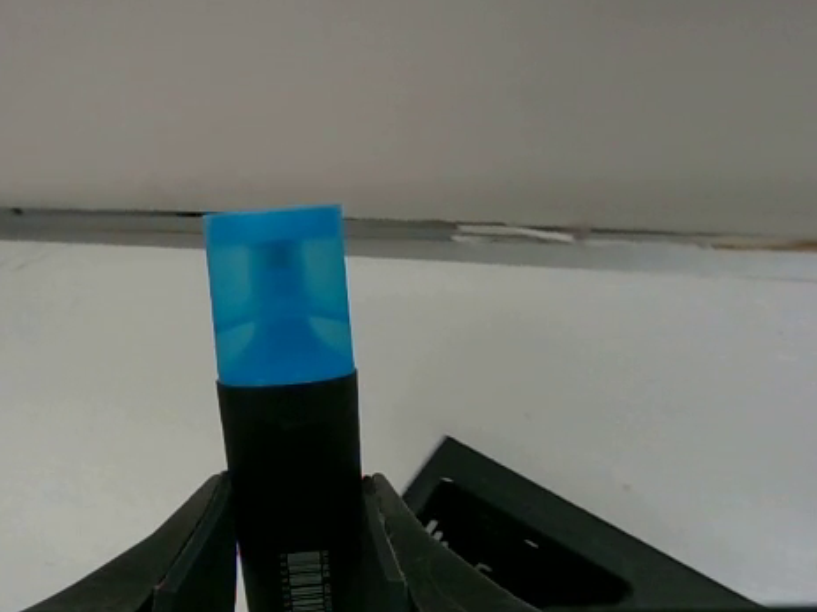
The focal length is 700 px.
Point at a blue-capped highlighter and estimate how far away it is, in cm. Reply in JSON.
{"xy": [277, 267], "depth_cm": 12.5}
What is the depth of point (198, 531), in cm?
10.7
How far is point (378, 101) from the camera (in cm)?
44.2
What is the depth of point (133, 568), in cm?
9.3
